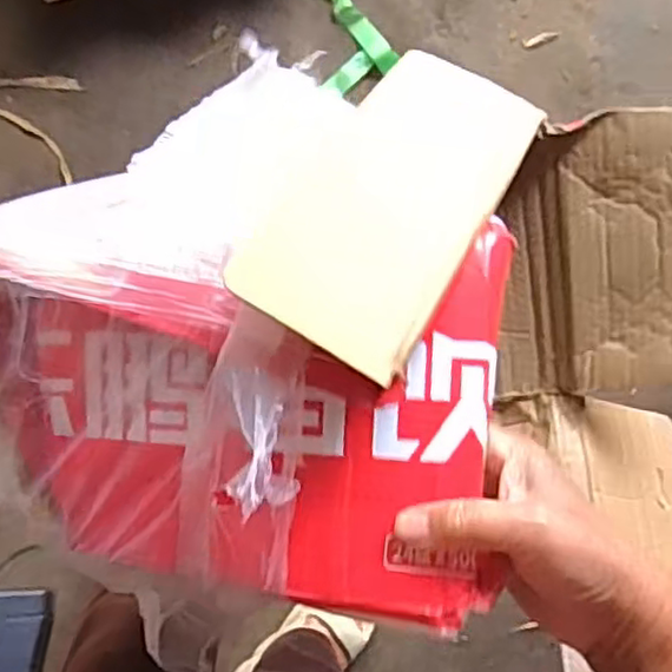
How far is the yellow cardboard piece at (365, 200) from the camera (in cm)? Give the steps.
Edge pixels: (464, 68), (304, 339)
Real span ~ 16.2 cm
Span in pixels = sqrt((464 - 304)**2 + (339 - 68)**2) = 315 px
Focal length ~ 780 px
Depth = focal length * real span / span in pixels = 780 * 16.2 / 315 = 40.1 cm
